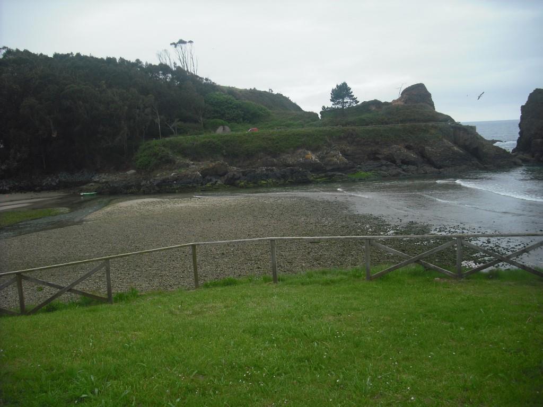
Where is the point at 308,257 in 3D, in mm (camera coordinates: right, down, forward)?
(1568, 2280, 14992)

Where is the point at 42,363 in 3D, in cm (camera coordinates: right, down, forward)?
(-339, 237, 528)

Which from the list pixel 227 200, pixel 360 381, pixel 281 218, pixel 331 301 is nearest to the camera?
pixel 360 381

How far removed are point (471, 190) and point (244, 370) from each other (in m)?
36.5

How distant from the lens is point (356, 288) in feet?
29.3

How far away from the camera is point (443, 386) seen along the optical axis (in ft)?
14.5

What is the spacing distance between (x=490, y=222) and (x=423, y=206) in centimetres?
625

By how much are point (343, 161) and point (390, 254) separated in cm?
4457

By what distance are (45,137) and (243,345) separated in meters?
61.3

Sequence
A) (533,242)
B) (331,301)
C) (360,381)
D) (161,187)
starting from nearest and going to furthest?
(360,381) → (331,301) → (533,242) → (161,187)

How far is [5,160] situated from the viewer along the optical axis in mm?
52500

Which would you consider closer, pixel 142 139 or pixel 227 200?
pixel 227 200

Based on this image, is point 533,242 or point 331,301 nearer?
point 331,301

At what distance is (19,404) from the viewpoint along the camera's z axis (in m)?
4.31

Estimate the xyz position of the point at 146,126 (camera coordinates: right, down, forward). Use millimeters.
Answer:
(-22327, -13795, 63906)

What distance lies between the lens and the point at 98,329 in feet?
22.3

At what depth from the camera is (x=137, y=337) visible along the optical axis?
627 cm

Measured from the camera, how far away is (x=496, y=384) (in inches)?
172

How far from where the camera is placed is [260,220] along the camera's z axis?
23.5m

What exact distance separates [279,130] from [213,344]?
217 ft

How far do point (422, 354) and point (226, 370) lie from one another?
2818 millimetres

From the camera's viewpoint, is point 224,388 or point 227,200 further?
point 227,200

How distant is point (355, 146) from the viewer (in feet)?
205
